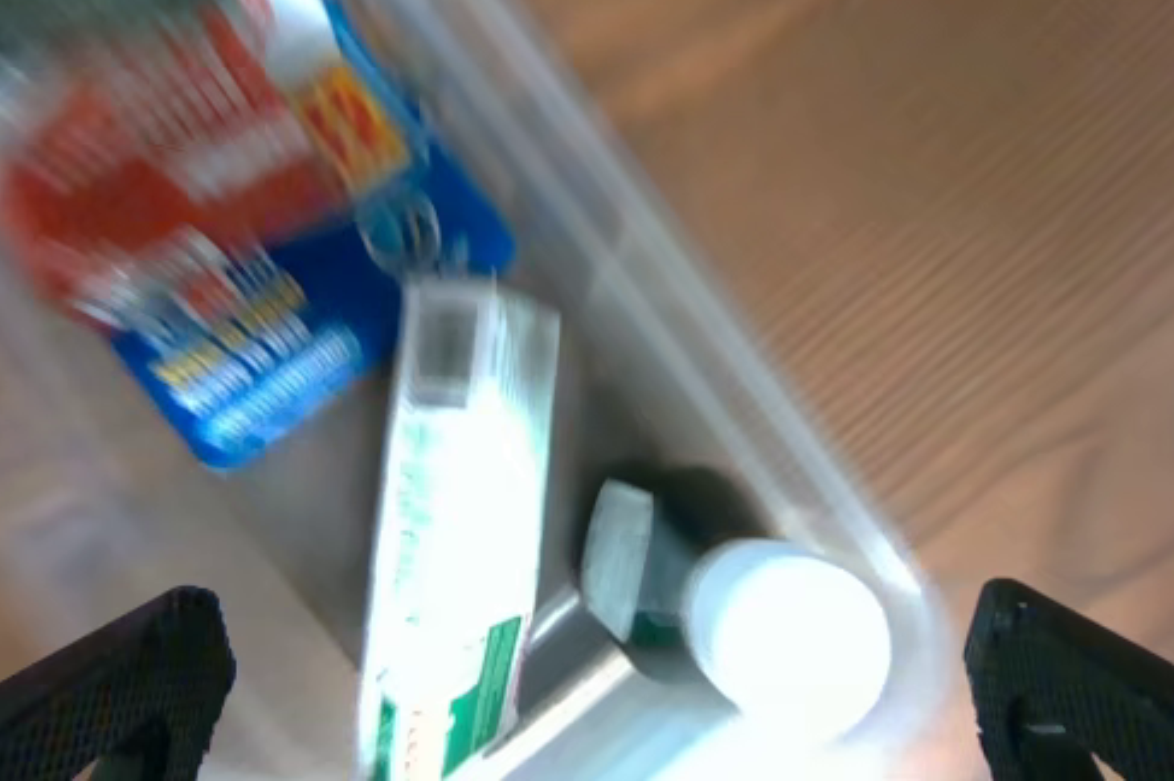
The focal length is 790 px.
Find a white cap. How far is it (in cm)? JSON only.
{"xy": [784, 620], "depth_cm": 13.2}
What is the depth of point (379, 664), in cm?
18.1
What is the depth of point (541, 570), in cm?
24.2
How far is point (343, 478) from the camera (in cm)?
23.4
